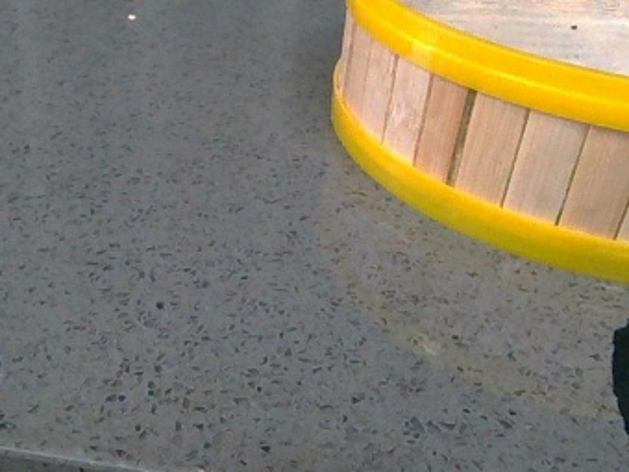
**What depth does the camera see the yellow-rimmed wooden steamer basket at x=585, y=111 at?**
223 mm

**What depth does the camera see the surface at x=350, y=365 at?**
206 mm

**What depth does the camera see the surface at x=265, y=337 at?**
210 mm

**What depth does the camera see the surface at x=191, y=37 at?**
403 mm

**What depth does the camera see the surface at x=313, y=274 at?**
237 mm

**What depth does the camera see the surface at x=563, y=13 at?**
394 mm

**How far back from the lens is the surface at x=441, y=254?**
254 mm

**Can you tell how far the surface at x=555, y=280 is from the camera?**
249 mm

